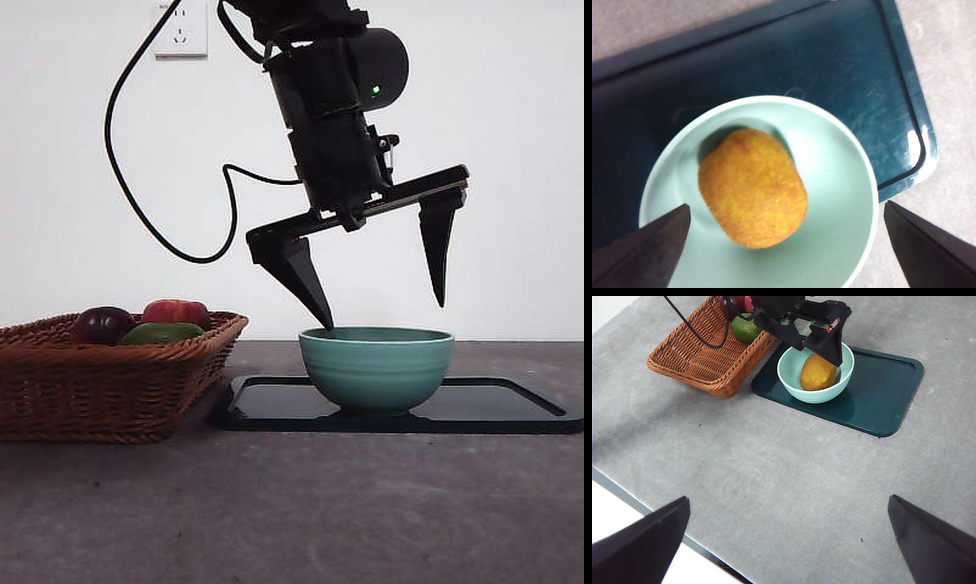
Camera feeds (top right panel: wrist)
How wide is the orange-brown fruit @ (752, 187), so I know how far to open the claw, in mm?
=> about 52 millimeters
